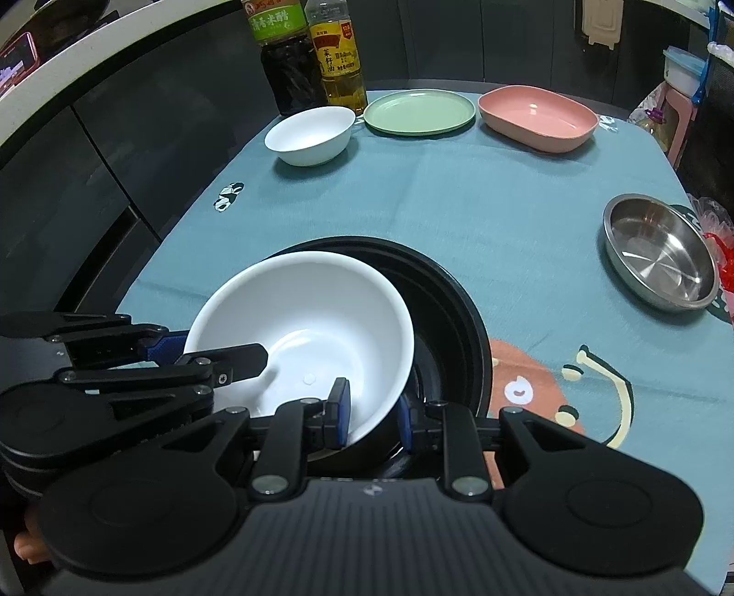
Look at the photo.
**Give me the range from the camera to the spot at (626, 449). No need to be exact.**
I'd estimate 158 mm.

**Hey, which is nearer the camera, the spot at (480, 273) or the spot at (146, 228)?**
Looks like the spot at (480, 273).

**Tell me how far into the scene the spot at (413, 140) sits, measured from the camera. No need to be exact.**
Roughly 377 mm from the viewpoint.

